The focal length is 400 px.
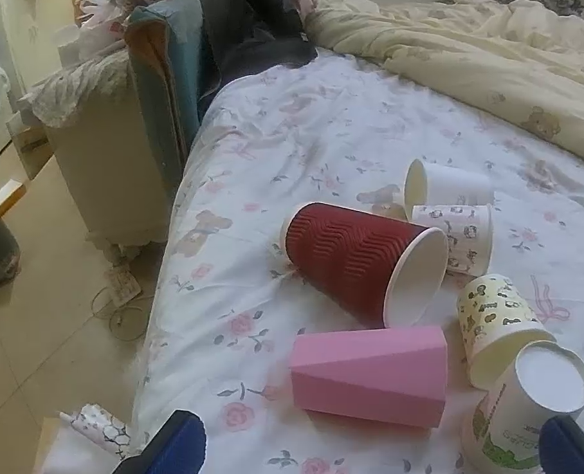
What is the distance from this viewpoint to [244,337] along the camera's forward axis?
292 mm

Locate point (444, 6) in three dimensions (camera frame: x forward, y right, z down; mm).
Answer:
(1155, 477, -836)

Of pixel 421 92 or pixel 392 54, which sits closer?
pixel 421 92

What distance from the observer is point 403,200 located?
17.09 inches

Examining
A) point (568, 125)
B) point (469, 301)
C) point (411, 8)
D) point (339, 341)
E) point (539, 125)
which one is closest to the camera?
point (339, 341)

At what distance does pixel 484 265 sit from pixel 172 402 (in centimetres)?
27.0

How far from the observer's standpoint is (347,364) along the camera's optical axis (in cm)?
22.4

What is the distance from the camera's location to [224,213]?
0.41 m

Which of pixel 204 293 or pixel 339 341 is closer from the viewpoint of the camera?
pixel 339 341

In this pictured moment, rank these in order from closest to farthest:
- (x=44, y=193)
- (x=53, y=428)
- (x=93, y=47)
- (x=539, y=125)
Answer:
1. (x=539, y=125)
2. (x=53, y=428)
3. (x=93, y=47)
4. (x=44, y=193)

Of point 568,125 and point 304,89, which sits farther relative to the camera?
point 304,89

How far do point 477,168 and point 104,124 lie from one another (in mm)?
708

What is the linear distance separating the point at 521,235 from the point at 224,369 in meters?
0.34

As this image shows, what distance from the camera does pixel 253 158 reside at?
1.638 feet

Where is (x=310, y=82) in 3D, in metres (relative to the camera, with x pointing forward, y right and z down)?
(0.684, 0.024, -0.281)

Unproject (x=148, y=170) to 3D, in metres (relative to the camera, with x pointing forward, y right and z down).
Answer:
(0.841, -0.323, -0.156)

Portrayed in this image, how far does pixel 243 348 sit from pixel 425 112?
51.0 centimetres

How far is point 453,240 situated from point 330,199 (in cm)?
16.1

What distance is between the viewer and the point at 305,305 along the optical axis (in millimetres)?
323

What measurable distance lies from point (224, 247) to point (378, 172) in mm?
221

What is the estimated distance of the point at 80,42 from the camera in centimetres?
73.4

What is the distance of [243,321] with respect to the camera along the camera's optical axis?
0.998 ft

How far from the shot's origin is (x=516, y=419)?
0.17 meters
